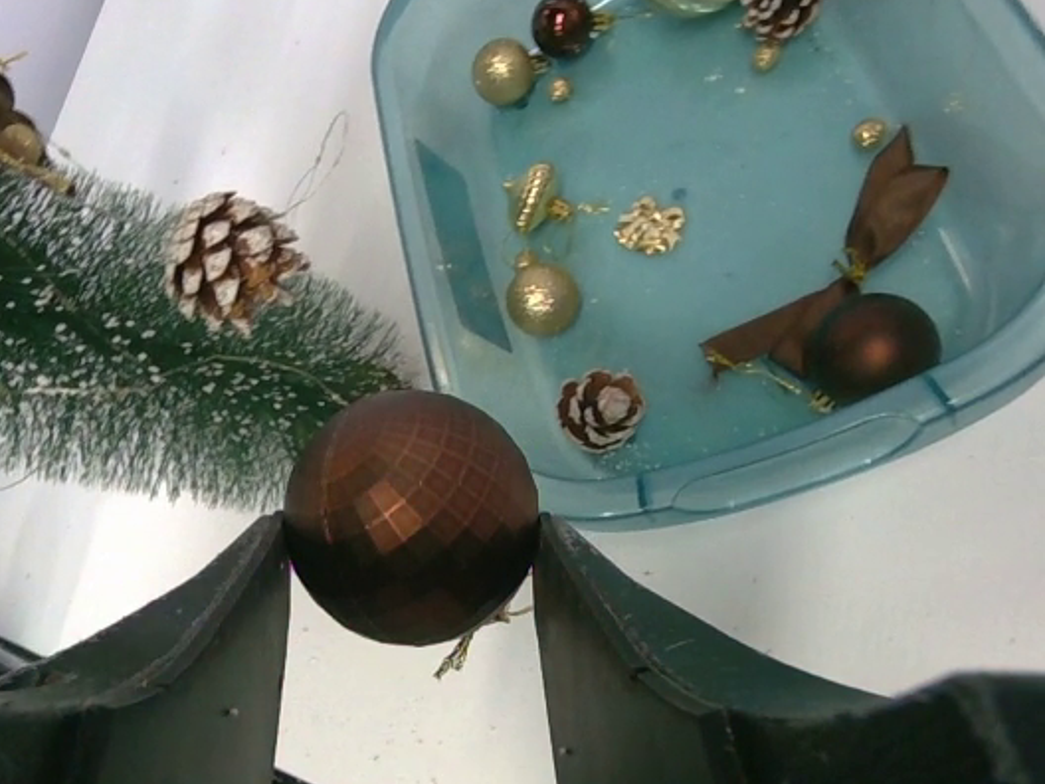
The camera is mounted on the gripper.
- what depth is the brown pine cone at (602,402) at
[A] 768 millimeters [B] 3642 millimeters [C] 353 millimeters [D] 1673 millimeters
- [C] 353 millimeters
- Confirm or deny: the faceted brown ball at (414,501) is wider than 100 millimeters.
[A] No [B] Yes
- [A] No
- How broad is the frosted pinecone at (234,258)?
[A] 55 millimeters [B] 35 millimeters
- [B] 35 millimeters
